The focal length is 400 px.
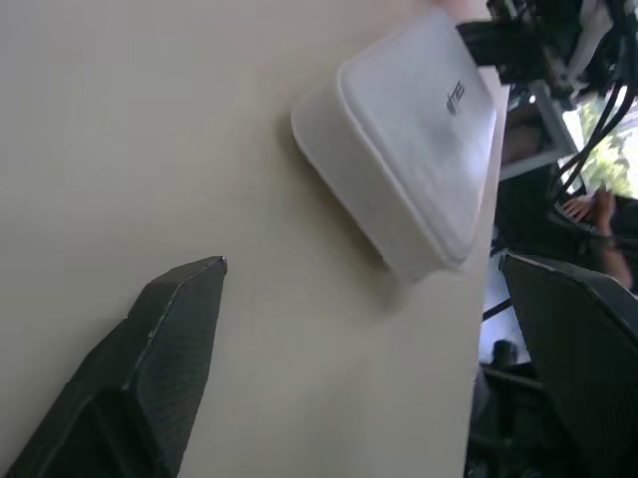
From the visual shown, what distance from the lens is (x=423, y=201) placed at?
0.443ft

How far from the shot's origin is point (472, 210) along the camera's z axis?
0.530 ft

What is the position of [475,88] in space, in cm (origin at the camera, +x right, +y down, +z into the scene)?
(8.8, -8.6, 22.0)

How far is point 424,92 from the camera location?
0.539ft

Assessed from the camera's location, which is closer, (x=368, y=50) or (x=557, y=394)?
(x=557, y=394)

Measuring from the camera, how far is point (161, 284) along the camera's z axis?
0.244 feet

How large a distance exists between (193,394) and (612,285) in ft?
0.26

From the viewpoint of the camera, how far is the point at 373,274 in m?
0.15

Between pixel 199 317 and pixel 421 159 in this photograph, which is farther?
pixel 421 159

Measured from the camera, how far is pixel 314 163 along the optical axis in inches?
5.31

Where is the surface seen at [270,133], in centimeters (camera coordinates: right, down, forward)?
(-1.7, -3.7, 13.6)

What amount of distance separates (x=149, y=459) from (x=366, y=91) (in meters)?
0.12

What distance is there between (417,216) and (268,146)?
0.06 metres

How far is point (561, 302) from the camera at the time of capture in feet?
0.25

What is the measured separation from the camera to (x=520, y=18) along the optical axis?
243mm

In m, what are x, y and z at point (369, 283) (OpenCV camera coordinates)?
(0.019, 0.016, 0.152)

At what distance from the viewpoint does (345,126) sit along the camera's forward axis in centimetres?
12.4

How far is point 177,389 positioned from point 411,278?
0.10 m

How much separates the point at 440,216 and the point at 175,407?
0.347ft

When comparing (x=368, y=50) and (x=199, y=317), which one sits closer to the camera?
(x=199, y=317)

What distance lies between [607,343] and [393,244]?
83mm
